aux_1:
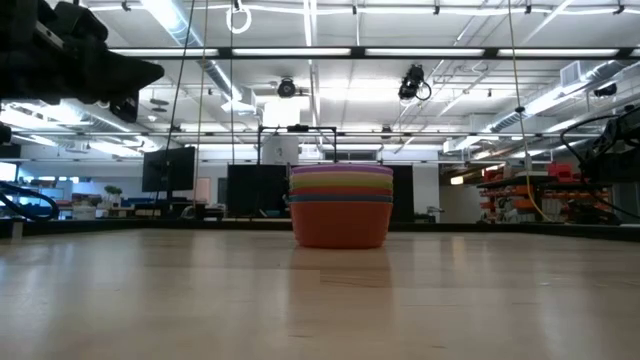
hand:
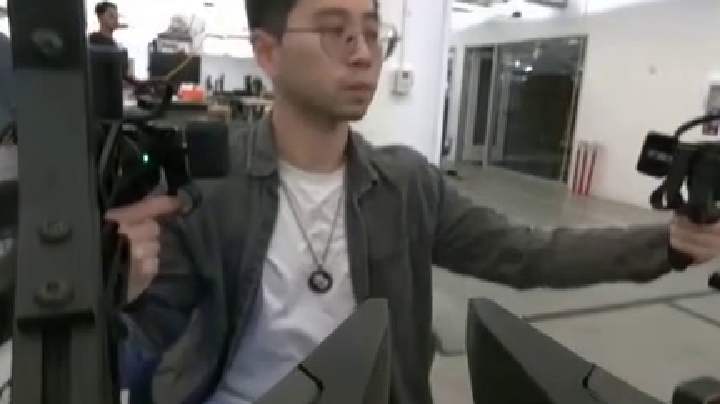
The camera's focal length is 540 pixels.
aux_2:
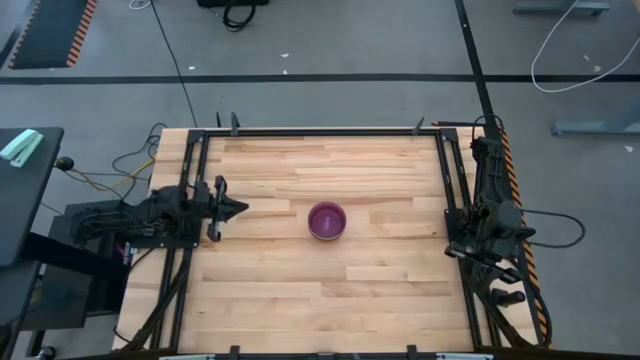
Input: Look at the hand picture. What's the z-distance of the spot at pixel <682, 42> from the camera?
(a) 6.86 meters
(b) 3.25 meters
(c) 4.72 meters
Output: (c)
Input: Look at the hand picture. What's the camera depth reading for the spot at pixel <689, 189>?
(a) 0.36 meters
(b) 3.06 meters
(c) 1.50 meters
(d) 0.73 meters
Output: (d)
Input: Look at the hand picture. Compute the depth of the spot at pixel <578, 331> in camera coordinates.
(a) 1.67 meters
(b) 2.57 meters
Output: (b)
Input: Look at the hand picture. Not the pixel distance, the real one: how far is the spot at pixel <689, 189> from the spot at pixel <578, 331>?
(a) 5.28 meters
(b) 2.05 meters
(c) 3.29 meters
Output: (b)
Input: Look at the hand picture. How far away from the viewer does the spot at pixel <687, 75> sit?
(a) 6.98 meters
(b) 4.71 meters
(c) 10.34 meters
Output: (b)
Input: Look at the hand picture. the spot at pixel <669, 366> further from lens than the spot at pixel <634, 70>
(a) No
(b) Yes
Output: (a)
